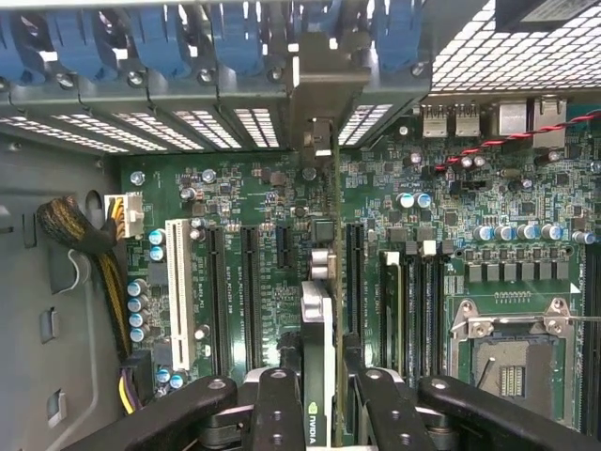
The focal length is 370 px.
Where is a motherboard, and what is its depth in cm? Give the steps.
Pixel: (462, 277)
Endpoints: (127, 260), (586, 275)
Size in pixels = sqrt((586 - 127)^2 + (275 - 260)^2) = 459 px
Real size ≈ 27.5 cm
Distance = focal length * real size / size in pixels = 370 * 27.5 / 459 = 22.2 cm
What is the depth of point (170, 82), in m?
0.106
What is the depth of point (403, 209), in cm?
21.7
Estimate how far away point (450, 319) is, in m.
0.221
